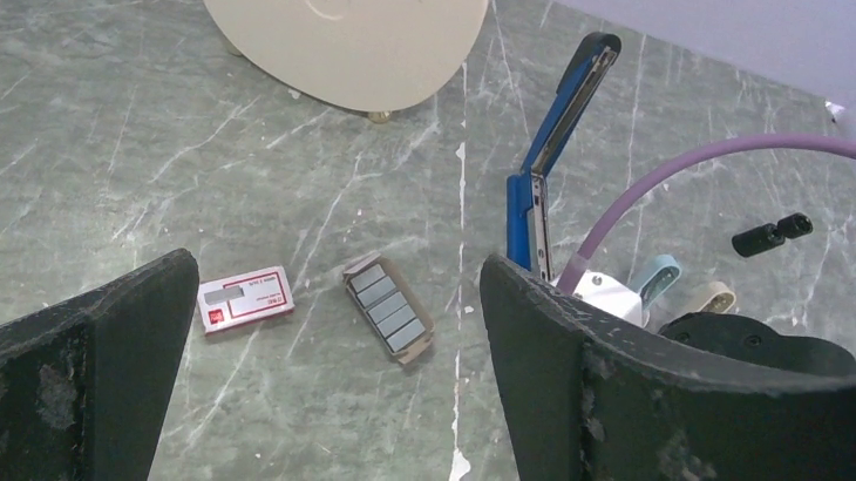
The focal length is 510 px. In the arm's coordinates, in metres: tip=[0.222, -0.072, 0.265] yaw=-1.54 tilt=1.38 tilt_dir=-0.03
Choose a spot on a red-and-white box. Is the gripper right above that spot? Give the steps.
Red-and-white box: pixel (246, 298)
Going straight down, the gripper lands at: (243, 384)
Offset right in the image ≈ -0.006 m
Offset up in the image ≈ 0.059 m
Image right, in the arm's axes = (cos(yaw), sin(yaw)) = (cos(-1.54), sin(-1.54)) = (0.031, -1.000)
Image up, in the arm's axes = (-sin(yaw), cos(yaw)) = (1.000, 0.031)
Move = offset right * image right + offset up * image up = -0.006 * (0.031, -1.000) + 0.059 * (1.000, 0.031) = (0.059, 0.008) m
Goal = tip + move = (0.222, -0.072) + (0.059, 0.008) = (0.281, -0.064) m
Length of the move = sqrt(0.059^2 + 0.008^2) = 0.060 m
Lined up (within 0.02 m)? 0.060 >= 0.02, so no
